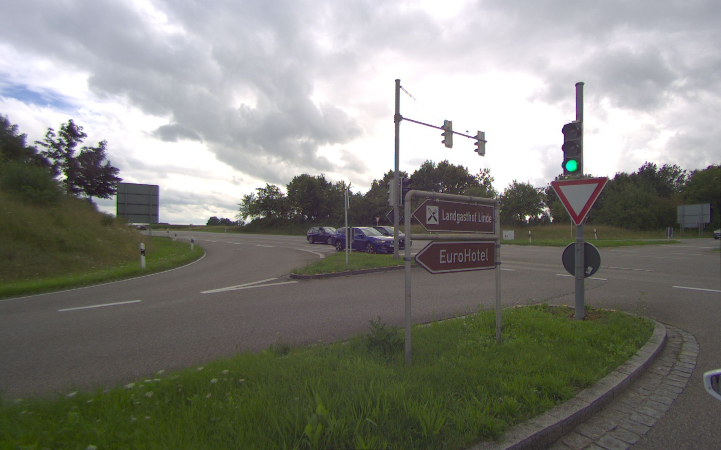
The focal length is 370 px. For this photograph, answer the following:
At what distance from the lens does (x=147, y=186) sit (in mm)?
38619

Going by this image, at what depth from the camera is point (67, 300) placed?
26.3ft

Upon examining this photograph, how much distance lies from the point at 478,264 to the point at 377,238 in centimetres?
1618

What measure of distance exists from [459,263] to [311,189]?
65462mm

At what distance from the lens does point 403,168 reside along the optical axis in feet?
242

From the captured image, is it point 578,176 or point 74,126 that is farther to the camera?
point 74,126

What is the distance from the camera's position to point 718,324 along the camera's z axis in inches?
228

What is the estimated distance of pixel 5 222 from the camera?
15.2 meters

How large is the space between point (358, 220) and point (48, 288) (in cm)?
5190

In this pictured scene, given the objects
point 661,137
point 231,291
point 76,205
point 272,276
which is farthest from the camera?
point 76,205

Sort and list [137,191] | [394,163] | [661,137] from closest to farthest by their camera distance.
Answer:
1. [661,137]
2. [394,163]
3. [137,191]

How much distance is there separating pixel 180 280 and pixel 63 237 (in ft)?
33.2

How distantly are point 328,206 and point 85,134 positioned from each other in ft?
135

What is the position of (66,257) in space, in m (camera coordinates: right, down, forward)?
(-12.52, 1.20, 15.60)

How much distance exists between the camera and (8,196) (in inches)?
718

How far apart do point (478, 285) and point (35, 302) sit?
10.2 metres

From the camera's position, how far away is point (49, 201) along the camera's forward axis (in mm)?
19888

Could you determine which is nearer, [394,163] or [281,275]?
[281,275]

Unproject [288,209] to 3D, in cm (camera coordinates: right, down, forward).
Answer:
(-1483, -344, 7381)

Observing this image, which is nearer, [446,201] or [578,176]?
[578,176]

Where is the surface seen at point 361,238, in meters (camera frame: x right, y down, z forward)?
(-0.12, 0.59, 21.28)

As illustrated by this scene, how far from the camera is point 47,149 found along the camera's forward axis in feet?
90.1

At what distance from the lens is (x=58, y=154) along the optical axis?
26618 millimetres
